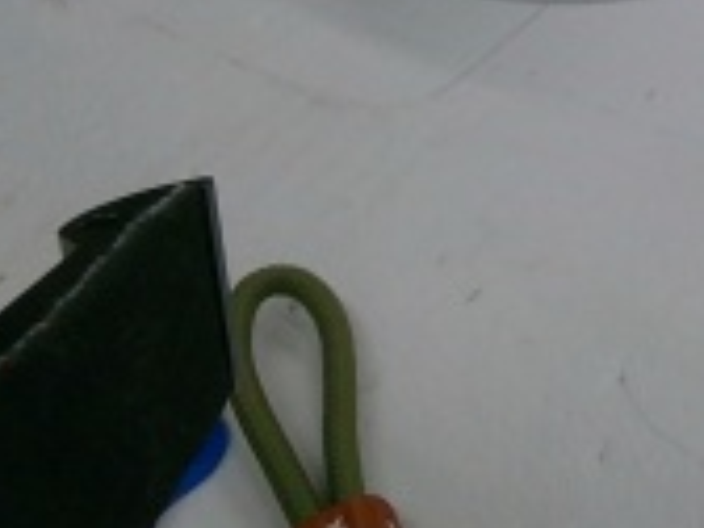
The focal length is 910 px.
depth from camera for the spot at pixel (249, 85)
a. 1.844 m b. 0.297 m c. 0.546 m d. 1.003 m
b
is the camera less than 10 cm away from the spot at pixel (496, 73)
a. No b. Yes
a
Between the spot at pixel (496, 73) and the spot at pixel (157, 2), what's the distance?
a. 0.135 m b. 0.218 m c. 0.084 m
a
